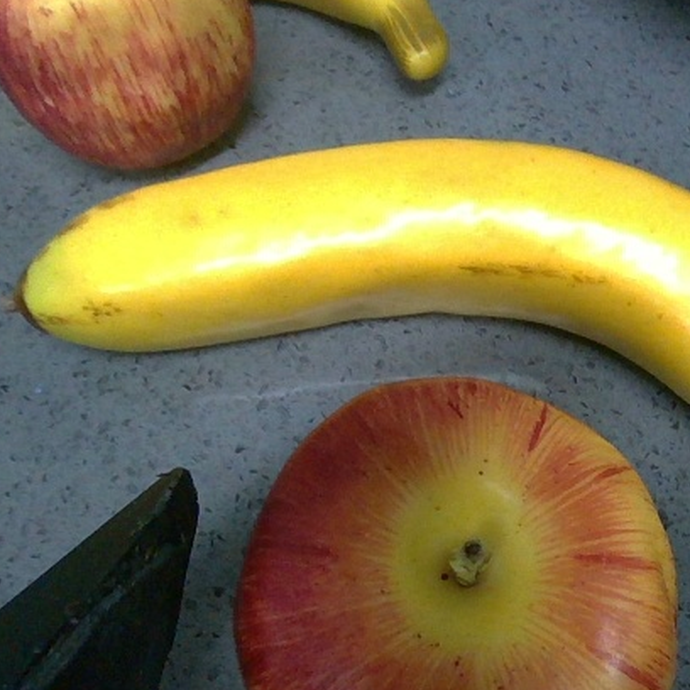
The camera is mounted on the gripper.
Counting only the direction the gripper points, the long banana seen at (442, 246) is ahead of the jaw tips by 0.059 m.
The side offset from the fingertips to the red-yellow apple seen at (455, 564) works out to 0.002 m to the left.
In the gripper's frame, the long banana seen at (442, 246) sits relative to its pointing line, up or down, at 0.013 m up.
